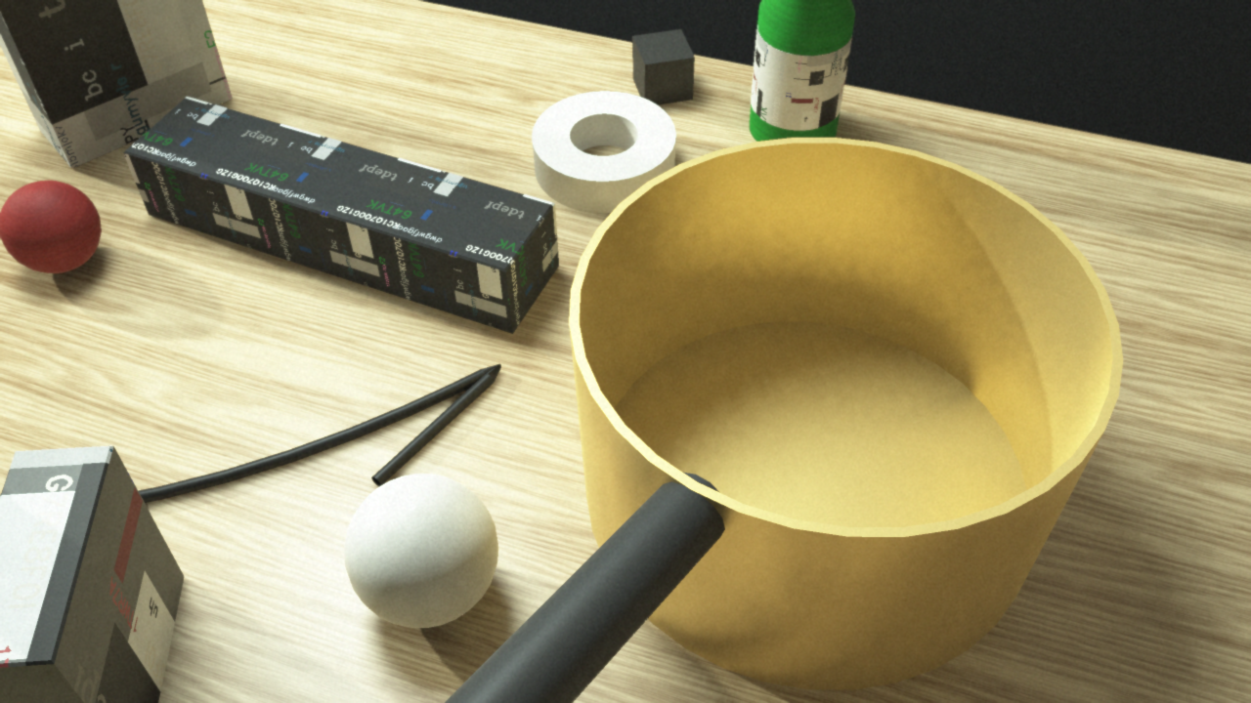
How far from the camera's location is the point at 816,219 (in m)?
0.452

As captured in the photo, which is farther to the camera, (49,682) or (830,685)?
(830,685)

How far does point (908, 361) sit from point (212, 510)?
27.4cm

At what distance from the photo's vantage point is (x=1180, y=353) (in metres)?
0.484

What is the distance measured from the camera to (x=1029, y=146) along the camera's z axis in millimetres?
574

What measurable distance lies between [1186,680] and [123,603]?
0.339m

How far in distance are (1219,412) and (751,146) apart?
0.214 m

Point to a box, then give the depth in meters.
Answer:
[349, 211], 0.489 meters

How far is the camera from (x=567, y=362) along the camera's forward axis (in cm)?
48.3

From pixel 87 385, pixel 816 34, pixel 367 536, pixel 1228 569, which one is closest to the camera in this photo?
pixel 367 536

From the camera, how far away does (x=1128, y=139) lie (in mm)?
902

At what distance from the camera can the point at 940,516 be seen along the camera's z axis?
16.84 inches

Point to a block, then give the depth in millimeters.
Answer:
(663, 66), 581 millimeters

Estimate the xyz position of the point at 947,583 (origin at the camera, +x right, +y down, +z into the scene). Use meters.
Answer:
(0.093, 0.067, 0.342)

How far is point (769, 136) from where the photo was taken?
0.568 meters

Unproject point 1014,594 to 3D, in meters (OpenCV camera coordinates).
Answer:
(0.130, 0.081, 0.398)

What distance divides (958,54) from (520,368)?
22.11 inches

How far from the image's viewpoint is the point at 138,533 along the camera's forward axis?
1.234 feet

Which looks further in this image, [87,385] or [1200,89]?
[1200,89]
